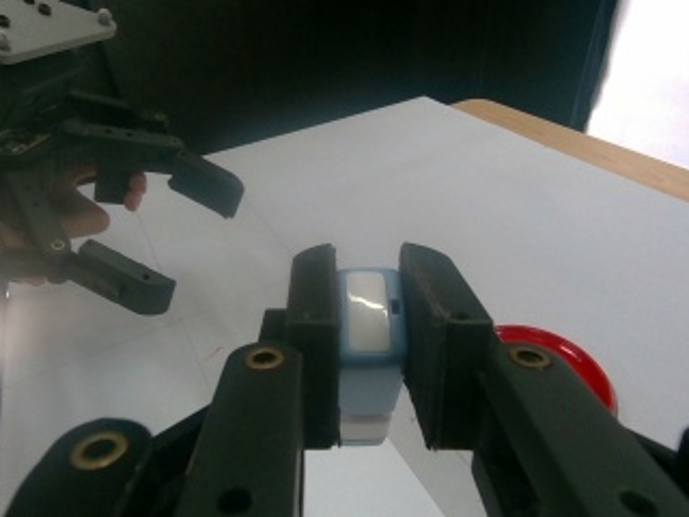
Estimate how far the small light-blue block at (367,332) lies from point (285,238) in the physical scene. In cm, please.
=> 29.8 centimeters.
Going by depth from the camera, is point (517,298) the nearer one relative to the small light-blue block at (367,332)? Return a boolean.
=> False
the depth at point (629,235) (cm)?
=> 35.3 centimeters.
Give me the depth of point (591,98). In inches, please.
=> 60.0 inches.
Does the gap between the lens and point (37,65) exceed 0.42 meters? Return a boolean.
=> False
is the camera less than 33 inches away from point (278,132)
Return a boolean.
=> False
